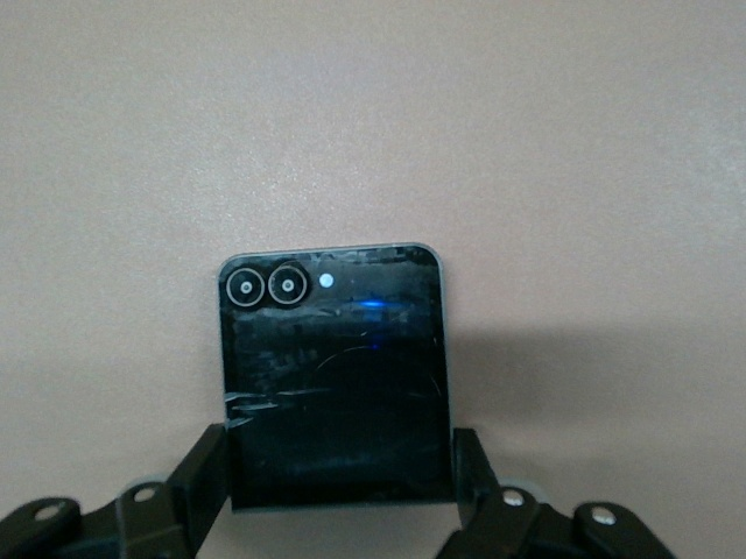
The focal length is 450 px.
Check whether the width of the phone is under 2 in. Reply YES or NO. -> NO
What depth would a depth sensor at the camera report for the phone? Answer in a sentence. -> The camera sees the phone at a depth of 5.6 in.
